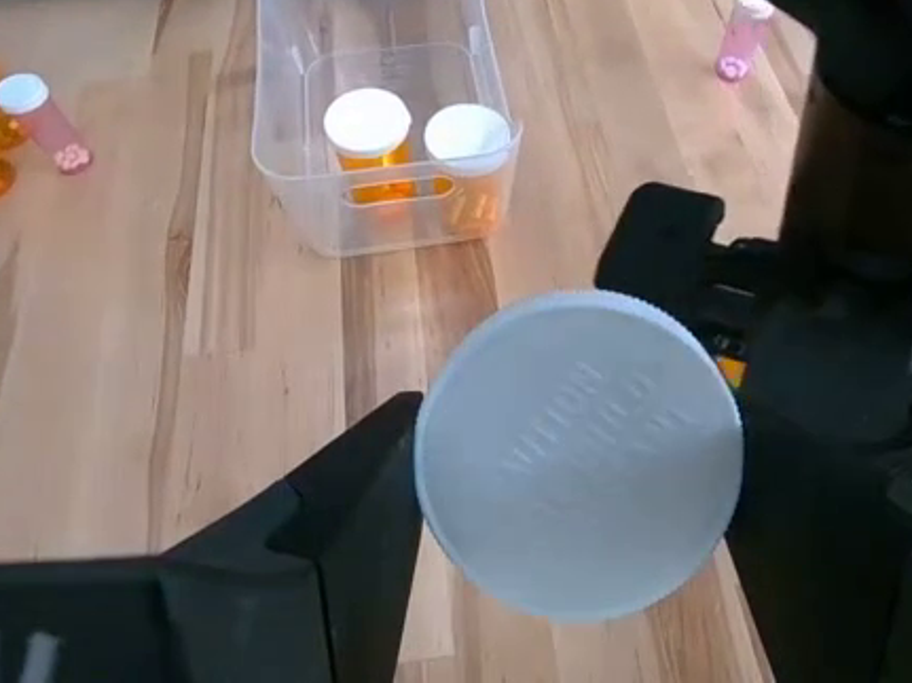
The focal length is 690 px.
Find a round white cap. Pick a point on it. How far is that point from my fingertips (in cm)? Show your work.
Where the fingertips would meet: at (577, 418), depth: about 10.9 cm
Round white cap: at (367, 121), depth: about 36.7 cm
Forward = object depth - fingertip depth = 36.7 - 10.9 = 25.8 cm
Right of the fingertips: about -8.7 cm
Down from the fingertips: about -11.5 cm
Distance = sqrt(forward^2 + right^2 + down^2) = sqrt(25.8^2 + (-8.7)^2 + (-11.5)^2) = 29.6 cm
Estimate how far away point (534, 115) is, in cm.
46.8
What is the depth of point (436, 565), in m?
0.32
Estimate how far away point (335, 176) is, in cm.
33.8
